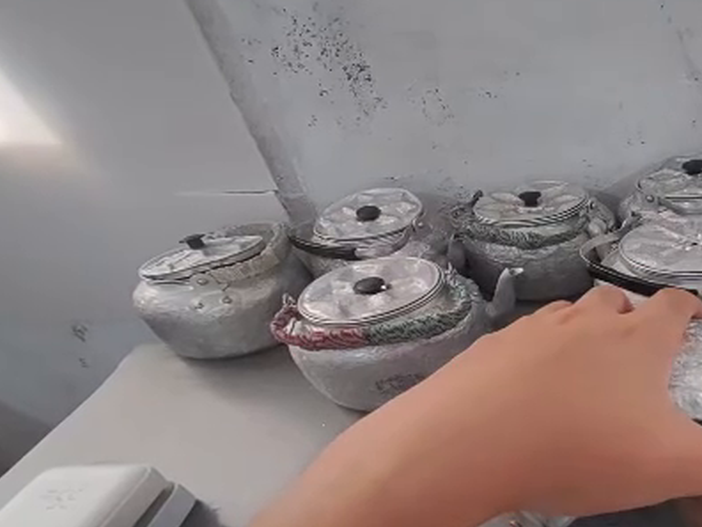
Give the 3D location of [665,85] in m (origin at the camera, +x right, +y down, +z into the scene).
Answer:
(0.276, -0.218, 0.464)

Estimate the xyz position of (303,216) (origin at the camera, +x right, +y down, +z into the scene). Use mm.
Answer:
(-45, -67, 658)

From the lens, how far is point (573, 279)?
0.439 metres

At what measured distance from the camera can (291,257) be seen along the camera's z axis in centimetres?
55.4

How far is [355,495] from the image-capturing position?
141mm

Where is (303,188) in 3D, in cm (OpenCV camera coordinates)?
(-4.3, -10.3, 64.1)

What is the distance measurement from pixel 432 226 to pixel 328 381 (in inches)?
8.25

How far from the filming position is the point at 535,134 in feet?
1.730

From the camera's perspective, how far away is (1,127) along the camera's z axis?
2.183 ft

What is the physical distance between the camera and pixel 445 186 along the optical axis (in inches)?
23.26

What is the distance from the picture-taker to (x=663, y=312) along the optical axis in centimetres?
18.9

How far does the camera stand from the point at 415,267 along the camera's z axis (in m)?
0.419

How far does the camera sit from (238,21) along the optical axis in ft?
1.775
